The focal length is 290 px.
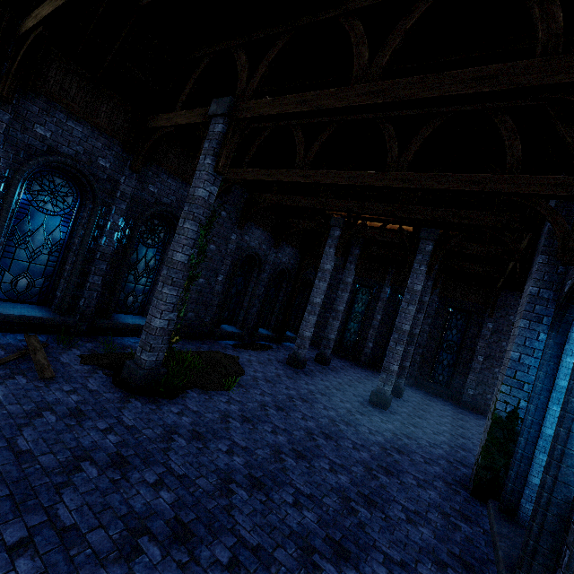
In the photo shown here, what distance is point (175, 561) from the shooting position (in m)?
3.08

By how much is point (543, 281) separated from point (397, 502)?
571cm

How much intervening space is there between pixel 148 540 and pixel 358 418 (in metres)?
7.23

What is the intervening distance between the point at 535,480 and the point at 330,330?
11328mm

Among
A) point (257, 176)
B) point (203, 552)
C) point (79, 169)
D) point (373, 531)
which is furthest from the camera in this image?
point (257, 176)

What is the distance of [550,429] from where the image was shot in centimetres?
472

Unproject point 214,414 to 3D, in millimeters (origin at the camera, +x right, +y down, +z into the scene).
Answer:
(-1641, 2905, 6523)

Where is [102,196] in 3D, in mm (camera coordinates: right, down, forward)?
(-5403, -2643, 8414)

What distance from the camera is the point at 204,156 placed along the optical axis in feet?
22.3

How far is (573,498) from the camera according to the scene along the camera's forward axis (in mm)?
3336

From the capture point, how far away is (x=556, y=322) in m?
4.97

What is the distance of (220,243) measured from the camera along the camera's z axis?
12500 millimetres

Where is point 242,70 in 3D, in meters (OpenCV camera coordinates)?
(-1.07, -5.23, 6.93)

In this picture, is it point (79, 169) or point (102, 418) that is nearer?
point (102, 418)

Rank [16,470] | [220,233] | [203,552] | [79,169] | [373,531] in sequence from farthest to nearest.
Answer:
[220,233] > [79,169] > [373,531] > [16,470] > [203,552]

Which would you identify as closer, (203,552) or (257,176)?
(203,552)

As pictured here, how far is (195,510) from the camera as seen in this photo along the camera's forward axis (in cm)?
380

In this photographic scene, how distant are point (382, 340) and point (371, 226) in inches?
298

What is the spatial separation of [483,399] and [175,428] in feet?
55.4

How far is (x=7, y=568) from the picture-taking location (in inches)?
101

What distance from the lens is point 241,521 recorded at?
3857mm

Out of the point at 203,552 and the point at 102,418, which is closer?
the point at 203,552

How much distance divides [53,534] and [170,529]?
117 centimetres
